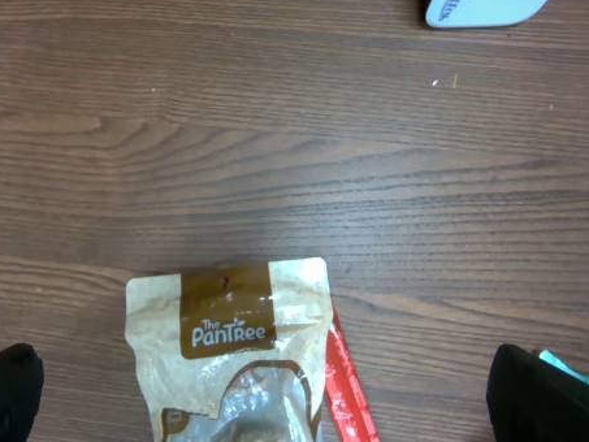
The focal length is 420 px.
1. Guess how far the surface at (566, 424) is from the lens. A rough figure will do. Reply in plain English.
About 75 millimetres from the camera.
2. For this image, determine the depth of the surface at (11, 230). A rough figure will do. Reply in plain English.
326 millimetres or so.
3. depth of the surface at (442, 48)
A rough figure will do. Reply in plain English.
362 millimetres from the camera.
